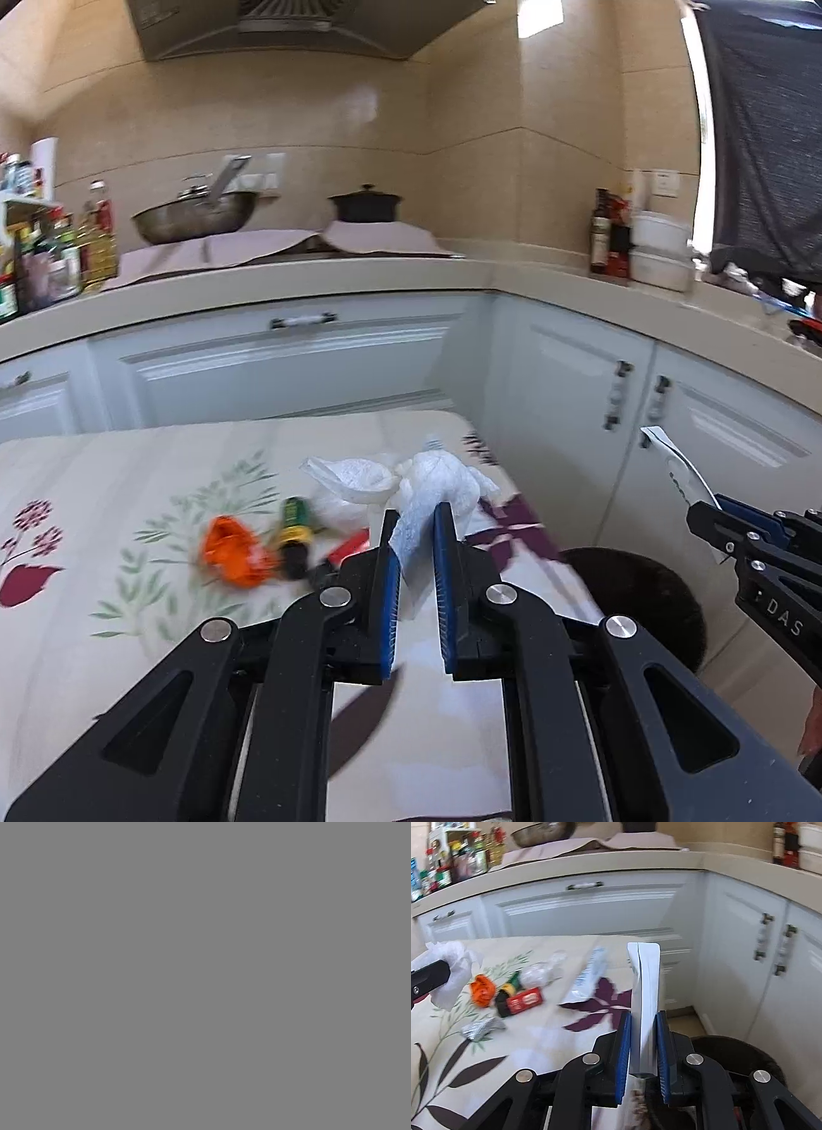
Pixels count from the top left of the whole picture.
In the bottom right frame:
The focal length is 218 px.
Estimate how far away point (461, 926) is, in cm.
59.4
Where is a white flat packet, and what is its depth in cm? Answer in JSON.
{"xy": [645, 990], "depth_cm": 12.8}
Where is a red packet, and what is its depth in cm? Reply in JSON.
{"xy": [524, 1001], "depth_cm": 25.5}
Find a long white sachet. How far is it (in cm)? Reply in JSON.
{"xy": [588, 979], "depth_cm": 28.2}
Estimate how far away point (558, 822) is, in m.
0.678
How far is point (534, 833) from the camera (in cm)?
67.3
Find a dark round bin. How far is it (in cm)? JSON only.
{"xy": [742, 1053], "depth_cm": 41.1}
